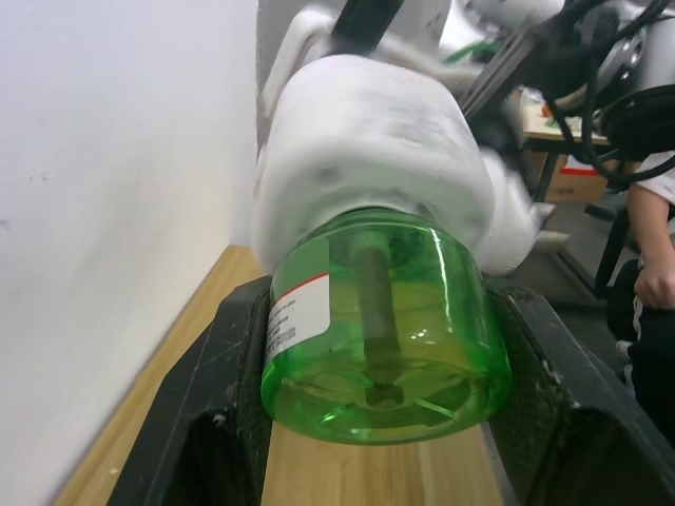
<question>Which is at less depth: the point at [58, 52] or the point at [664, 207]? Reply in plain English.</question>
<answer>The point at [58, 52] sits closer.</answer>
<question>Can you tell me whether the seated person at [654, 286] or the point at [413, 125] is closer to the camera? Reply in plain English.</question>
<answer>That would be the point at [413, 125].</answer>
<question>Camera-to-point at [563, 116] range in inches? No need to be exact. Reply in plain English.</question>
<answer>I'd estimate 11 inches.</answer>
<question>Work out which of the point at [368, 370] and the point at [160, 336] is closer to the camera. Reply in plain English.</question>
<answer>The point at [368, 370] is closest.</answer>
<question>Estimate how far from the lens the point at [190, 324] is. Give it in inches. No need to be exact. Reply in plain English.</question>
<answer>Close to 17 inches.</answer>
